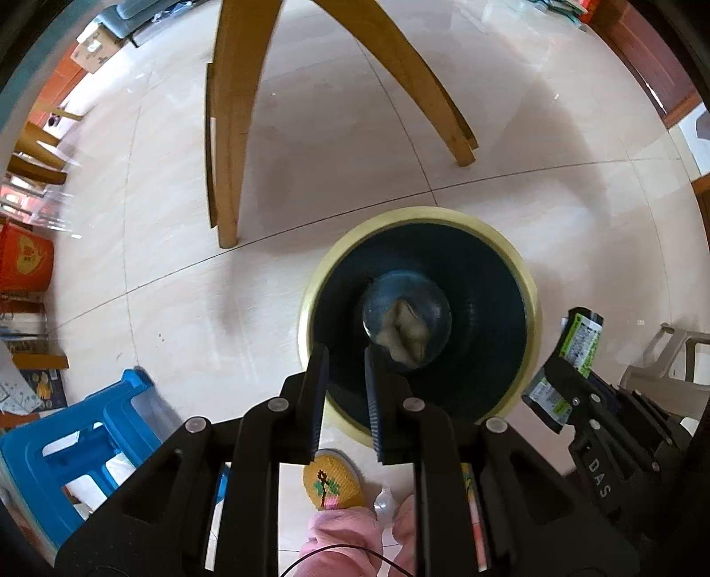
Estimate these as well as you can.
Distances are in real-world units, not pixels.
- If I drew a straight line from the spot at pixel column 557, row 412 to the spot at pixel column 457, row 136, how long would it be?
- Roughly 39.0 centimeters.
- Which is more close to camera, the spot at pixel column 557, row 412 or the spot at pixel column 536, row 342?
- The spot at pixel column 557, row 412.
- Compare the depth of the spot at pixel column 522, row 126 and the spot at pixel column 458, row 112; which is closer to the camera?
- The spot at pixel column 458, row 112.
- What is the Euclidean distance between the spot at pixel column 536, row 342 and the spot at pixel column 458, row 112?
- Roughly 32.5 centimeters.
- what's the gap in depth from the spot at pixel column 457, row 136 to the spot at pixel column 485, row 135
- Roughly 13.2 centimeters.
- How far from the camera would you say the spot at pixel column 145, row 279 is?
- Roughly 55.3 centimeters.
- Let me check the distance from the spot at pixel column 485, row 135 to the spot at pixel column 145, row 279.
- Roughly 88.2 centimeters.
